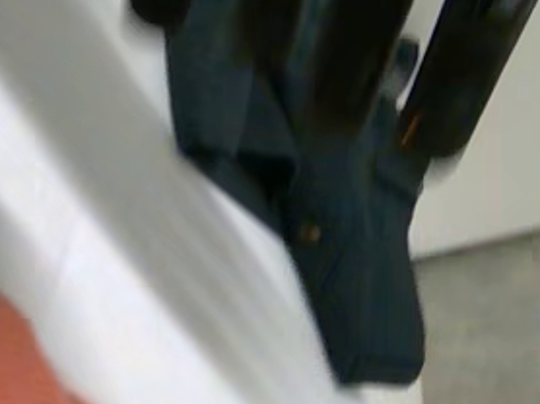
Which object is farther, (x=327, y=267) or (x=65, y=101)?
(x=327, y=267)

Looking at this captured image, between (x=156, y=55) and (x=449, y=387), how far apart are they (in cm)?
55.2

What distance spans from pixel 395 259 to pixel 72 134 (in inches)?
11.92

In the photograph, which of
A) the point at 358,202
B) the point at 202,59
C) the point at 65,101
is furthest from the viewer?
the point at 358,202

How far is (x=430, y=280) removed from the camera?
926mm

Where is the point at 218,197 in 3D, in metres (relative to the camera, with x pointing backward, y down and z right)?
(-0.421, -0.002, -0.029)

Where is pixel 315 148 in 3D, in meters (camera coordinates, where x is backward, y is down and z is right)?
(-0.484, -0.032, 0.026)

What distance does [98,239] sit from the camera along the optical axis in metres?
0.298

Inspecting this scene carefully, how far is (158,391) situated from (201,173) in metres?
0.137

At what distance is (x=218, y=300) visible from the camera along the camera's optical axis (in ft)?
1.264

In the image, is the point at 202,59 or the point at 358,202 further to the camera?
the point at 358,202

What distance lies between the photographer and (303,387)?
467 millimetres

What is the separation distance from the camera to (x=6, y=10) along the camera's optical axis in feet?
0.919

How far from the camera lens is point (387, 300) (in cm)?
52.1

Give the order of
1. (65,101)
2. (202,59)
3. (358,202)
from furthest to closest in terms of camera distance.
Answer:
(358,202)
(202,59)
(65,101)

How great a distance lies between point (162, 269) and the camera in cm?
34.1

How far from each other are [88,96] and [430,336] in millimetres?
634

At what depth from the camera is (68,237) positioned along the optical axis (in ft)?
0.917

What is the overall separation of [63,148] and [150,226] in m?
0.065

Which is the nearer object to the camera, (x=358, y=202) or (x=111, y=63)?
(x=111, y=63)

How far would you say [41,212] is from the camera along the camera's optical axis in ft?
0.878

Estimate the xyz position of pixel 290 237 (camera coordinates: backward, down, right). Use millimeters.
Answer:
(-496, 23, 12)

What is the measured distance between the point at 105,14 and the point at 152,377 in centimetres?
17.0
